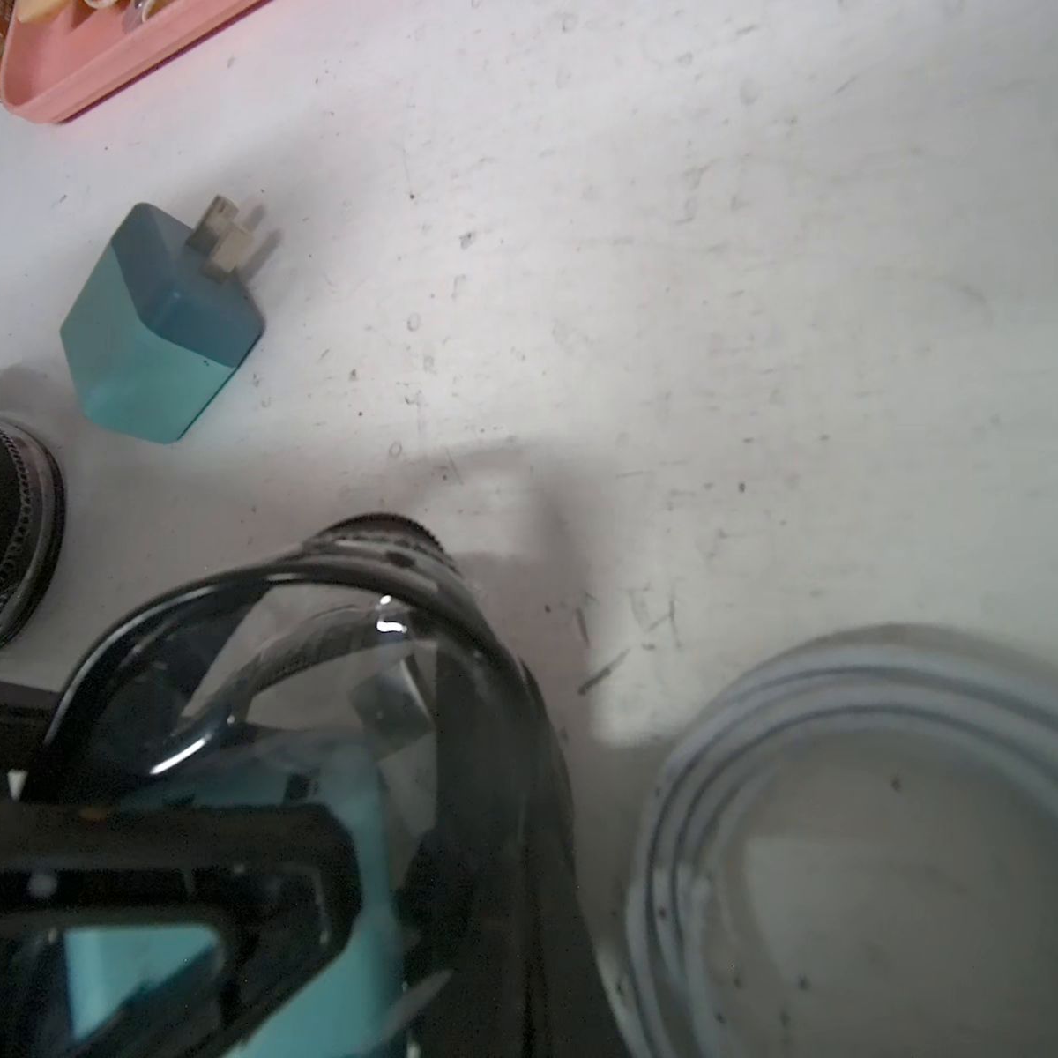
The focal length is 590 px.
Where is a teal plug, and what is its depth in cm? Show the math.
Location: (162, 328)
Edge pixels: (103, 426), (234, 206)
Size in pixels = sqrt((234 - 103)^2 + (426 - 206)^2) = 256 px
Actual size: about 6.5 cm
Distance from the camera = focal length * actual size / size in pixels = 590 * 6.5 / 256 = 15.0 cm
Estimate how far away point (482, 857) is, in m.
0.090
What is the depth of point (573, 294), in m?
0.122
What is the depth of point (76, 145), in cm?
24.4
